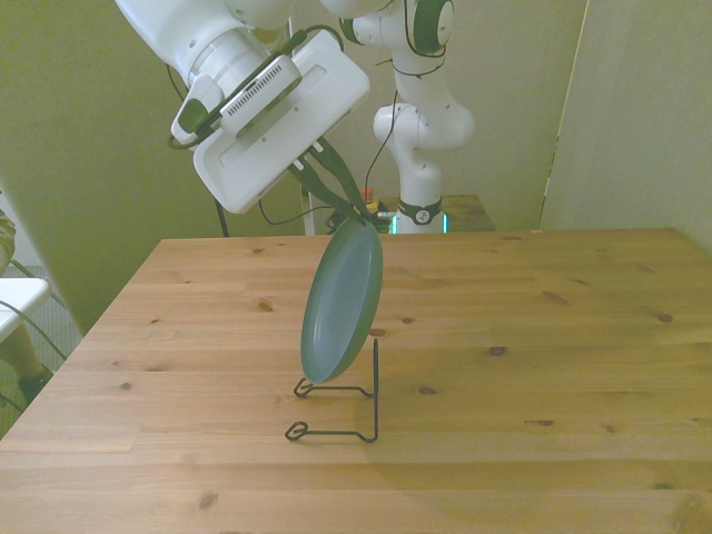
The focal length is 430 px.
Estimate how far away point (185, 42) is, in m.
0.410
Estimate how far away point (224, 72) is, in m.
0.409
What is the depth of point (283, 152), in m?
0.443
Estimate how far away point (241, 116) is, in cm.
43.2
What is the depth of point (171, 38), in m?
0.412
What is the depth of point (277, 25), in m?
0.483
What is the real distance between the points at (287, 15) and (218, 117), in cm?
15.4
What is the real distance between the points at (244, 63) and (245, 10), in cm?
8.7
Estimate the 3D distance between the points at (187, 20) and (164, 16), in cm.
2.1
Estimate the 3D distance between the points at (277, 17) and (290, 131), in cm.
13.8
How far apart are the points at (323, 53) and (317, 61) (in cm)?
0.9
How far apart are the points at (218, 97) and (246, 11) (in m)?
0.114
